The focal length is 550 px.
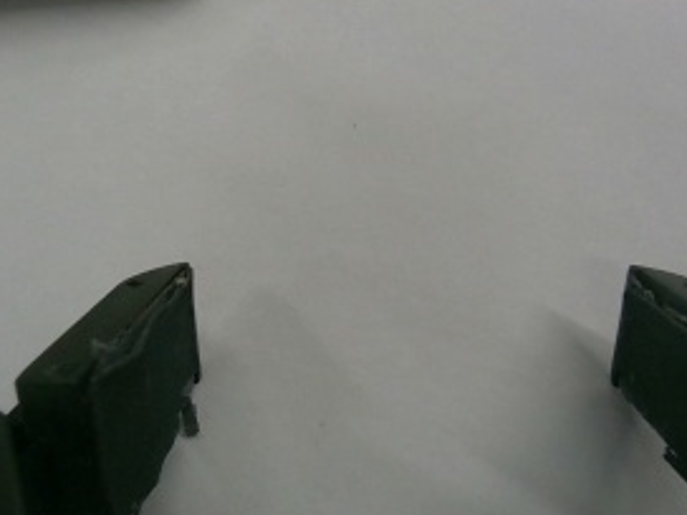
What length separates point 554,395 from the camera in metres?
0.110

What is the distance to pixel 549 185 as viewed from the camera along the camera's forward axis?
0.130 meters

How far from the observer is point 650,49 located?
15.6 cm

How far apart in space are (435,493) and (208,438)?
0.043 m

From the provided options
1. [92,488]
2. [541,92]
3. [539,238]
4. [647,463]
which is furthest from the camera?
[541,92]

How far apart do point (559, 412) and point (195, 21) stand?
13.9 cm

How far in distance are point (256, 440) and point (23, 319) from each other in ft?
0.175

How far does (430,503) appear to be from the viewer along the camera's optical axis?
100 mm

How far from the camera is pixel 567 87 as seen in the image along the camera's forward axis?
0.147m

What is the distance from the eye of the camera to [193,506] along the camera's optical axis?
3.91 inches

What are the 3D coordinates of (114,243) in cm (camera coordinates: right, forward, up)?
(-5.1, 12.5, 0.3)

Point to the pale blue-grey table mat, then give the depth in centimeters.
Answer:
[458, 124], 13.9 centimeters

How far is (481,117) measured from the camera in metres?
0.140

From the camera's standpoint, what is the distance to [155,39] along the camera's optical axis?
0.512 ft

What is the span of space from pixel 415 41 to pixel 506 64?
0.086 ft

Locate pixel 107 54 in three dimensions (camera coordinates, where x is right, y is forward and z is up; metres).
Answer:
(-0.065, 0.153, 0.056)

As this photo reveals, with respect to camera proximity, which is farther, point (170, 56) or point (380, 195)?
point (170, 56)

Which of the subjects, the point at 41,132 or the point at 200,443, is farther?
the point at 41,132
